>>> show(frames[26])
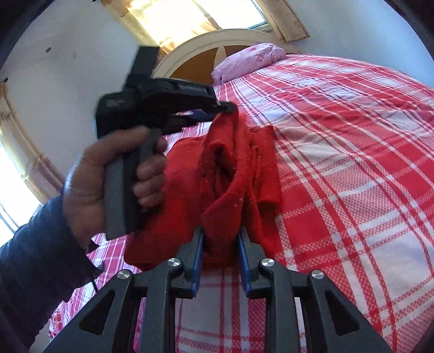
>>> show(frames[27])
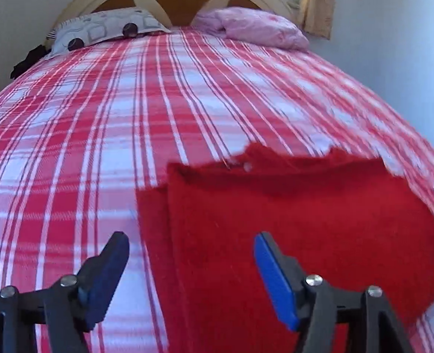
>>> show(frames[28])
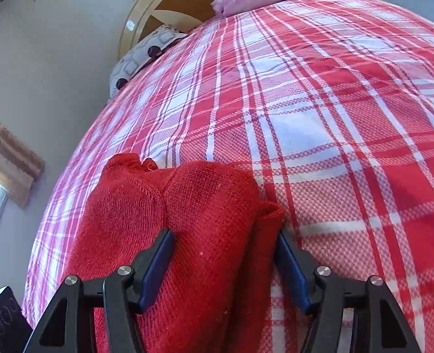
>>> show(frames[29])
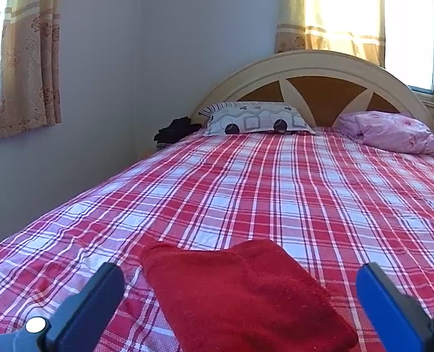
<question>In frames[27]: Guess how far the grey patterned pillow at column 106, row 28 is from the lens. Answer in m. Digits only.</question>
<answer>0.81</answer>
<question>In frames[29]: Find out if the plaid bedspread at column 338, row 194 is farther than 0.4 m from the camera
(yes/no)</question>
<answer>yes</answer>
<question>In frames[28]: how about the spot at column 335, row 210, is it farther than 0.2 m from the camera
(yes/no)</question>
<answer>no</answer>
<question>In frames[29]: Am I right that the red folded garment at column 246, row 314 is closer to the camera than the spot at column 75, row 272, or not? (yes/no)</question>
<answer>yes</answer>
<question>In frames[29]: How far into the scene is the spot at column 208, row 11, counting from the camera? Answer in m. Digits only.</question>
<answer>1.88</answer>
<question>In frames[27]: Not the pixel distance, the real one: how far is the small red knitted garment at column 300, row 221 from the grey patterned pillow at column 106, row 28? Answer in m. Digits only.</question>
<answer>1.12</answer>
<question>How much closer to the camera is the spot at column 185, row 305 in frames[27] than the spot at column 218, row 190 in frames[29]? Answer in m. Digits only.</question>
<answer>0.61</answer>
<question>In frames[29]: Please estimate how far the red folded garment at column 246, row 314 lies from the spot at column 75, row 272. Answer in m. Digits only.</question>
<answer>0.29</answer>
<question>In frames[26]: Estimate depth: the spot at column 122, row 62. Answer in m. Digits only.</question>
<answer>1.24</answer>
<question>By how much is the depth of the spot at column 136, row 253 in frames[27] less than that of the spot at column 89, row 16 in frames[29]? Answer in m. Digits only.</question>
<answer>1.26</answer>
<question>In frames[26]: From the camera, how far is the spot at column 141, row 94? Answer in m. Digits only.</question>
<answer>0.11</answer>
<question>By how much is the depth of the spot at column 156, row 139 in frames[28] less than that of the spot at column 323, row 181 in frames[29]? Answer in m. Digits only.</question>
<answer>0.58</answer>
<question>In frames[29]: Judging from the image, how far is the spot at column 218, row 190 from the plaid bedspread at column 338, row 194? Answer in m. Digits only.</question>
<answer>0.33</answer>
